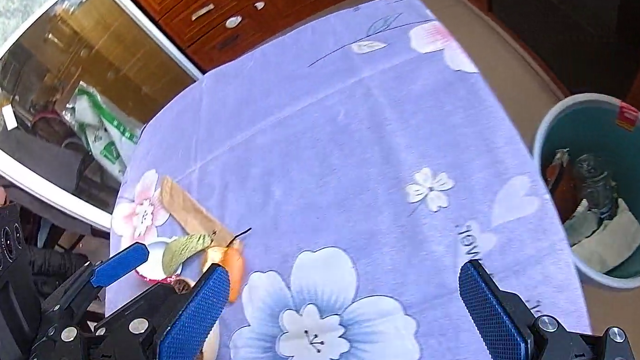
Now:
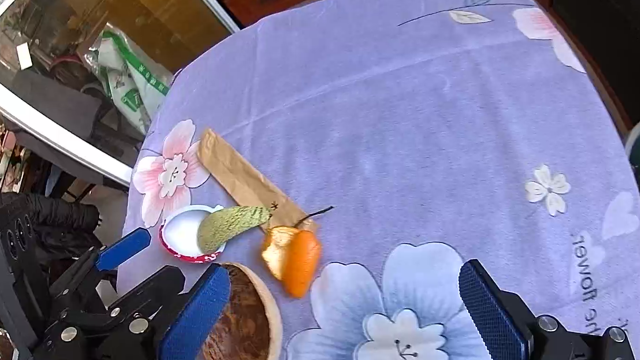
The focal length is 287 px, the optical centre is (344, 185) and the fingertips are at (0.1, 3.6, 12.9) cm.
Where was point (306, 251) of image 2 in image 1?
[234, 264]
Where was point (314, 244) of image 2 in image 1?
[239, 258]
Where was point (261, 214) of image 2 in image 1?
[204, 240]
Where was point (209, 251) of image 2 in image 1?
[169, 273]
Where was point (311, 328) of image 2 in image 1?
[244, 326]
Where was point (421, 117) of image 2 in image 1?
[319, 145]
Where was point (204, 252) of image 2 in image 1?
[166, 275]
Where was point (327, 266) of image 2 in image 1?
[252, 275]
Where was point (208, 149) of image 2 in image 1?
[167, 193]
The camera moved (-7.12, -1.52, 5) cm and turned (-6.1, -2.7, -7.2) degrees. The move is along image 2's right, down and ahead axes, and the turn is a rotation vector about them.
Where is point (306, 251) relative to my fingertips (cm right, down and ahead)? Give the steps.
Same point in image 1: (234, 264)
Lens distortion: too large to triangulate
Depth by eye ≈ 20.6 cm
Right of the camera ≈ -2.8 cm
Down from the camera ≈ 4.9 cm
Offset = (right, down, depth) − fingertips = (-2.8, 4.9, 20.6) − (0.1, 3.6, 12.9) = (-2.9, 1.3, 7.7) cm
Between the fingers? no
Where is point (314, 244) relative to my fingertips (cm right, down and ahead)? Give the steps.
Same point in image 1: (239, 258)
Lens distortion: too large to triangulate
Depth by eye ≈ 20.8 cm
Right of the camera = (x − centre x) × depth ÷ focal length = (314 − 344) × 20.8 ÷ 287 = -2.2 cm
Down from the camera = (y − centre y) × depth ÷ focal length = (244 − 185) × 20.8 ÷ 287 = 4.3 cm
Offset = (right, down, depth) − fingertips = (-2.2, 4.3, 20.8) − (0.1, 3.6, 12.9) = (-2.3, 0.7, 7.9) cm
Between the fingers? no
